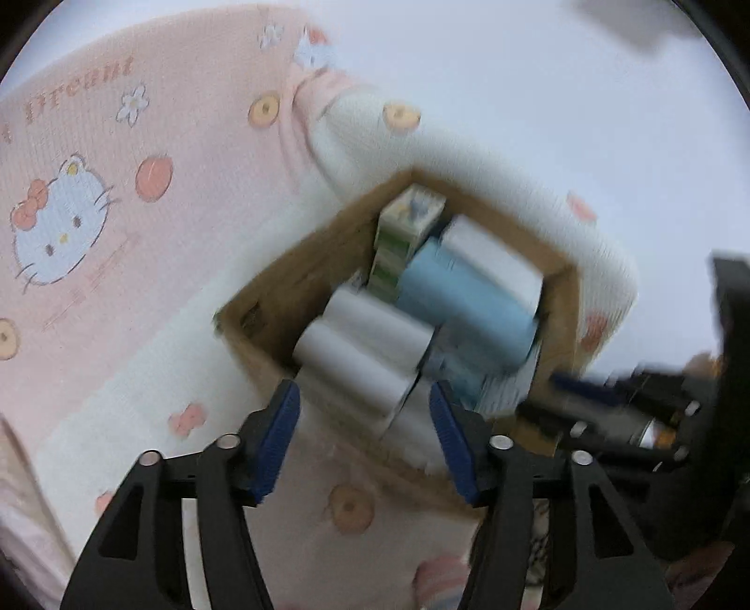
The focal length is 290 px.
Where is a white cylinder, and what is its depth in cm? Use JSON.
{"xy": [384, 329], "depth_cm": 26.0}
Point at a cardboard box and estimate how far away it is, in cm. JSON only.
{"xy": [264, 320], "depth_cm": 21.7}
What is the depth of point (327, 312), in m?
0.266
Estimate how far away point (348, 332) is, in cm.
26.3
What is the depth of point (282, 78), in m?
0.334
